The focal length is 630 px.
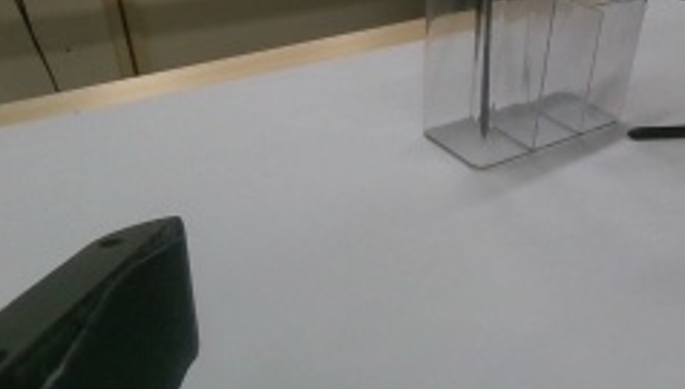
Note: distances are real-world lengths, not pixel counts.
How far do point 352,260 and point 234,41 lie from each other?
140.8cm

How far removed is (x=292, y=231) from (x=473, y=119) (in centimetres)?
11.8

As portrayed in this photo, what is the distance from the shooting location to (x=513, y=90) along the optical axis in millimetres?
333

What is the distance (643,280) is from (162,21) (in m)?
1.424

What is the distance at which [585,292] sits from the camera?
262 mm

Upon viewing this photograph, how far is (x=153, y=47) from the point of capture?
5.004 feet

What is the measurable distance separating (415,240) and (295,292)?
0.213 feet

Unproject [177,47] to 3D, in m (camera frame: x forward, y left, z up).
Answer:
(1.548, 0.386, 0.349)

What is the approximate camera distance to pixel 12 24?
1354mm

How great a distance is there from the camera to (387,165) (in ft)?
1.181

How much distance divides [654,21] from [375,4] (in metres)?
1.260

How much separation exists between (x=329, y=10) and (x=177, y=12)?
1.315 feet

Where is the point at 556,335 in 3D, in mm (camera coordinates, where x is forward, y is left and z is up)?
(242, -86, -57)

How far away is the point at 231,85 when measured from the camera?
463mm

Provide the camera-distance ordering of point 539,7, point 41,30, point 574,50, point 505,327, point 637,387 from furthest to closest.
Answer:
point 41,30 → point 574,50 → point 539,7 → point 505,327 → point 637,387

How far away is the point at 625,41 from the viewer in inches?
14.16

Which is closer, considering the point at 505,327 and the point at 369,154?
the point at 505,327

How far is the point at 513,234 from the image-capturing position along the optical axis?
30.0cm

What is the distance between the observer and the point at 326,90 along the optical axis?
1.475 ft

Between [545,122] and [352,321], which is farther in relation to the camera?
[545,122]

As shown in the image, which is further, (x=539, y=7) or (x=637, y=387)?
(x=539, y=7)

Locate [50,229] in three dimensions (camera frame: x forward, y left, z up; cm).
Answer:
(32.0, 13.9, -1.7)

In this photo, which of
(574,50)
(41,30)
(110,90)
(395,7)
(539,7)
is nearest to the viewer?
(539,7)
